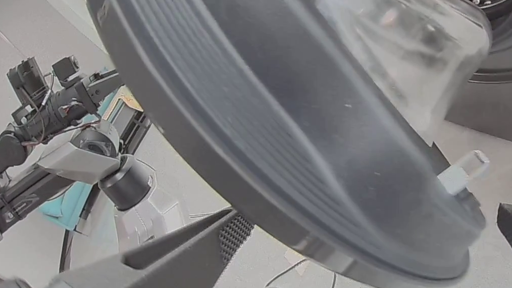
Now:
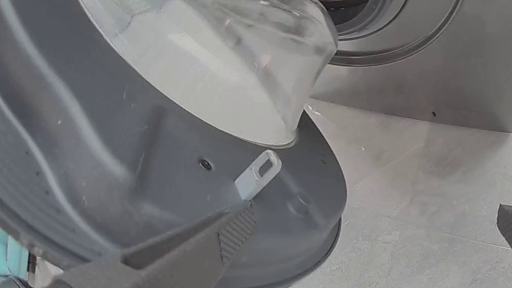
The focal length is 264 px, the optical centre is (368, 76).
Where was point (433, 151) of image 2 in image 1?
out of view
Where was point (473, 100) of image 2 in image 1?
out of view
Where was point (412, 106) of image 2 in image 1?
[511, 127]
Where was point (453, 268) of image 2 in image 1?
out of view
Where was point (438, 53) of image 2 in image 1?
out of view
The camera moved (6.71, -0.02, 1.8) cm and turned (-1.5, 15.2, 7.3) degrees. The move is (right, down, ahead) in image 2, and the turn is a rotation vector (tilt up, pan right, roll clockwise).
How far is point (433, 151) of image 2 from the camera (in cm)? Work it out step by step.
Match in image 1: out of view, so can't triangulate
Depth by eye ≈ 54.4 cm
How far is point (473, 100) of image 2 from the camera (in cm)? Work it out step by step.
Match in image 1: out of view, so can't triangulate
Depth by eye ≈ 40.9 cm
